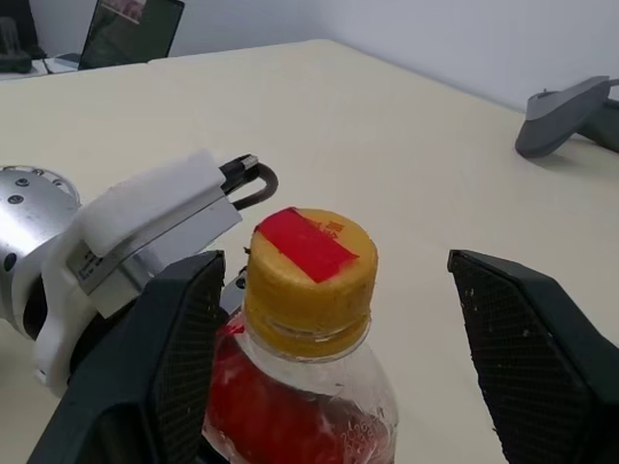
In this image, which is closer: the spot at [376, 434] or the yellow cap?

The yellow cap is closest.

Say which is more distant from the camera: the spot at [352, 439] or the spot at [543, 108].

The farther one is the spot at [543, 108].

distance camera the spot at [284, 250]

The camera is 3.8 inches from the spot at [284, 250].

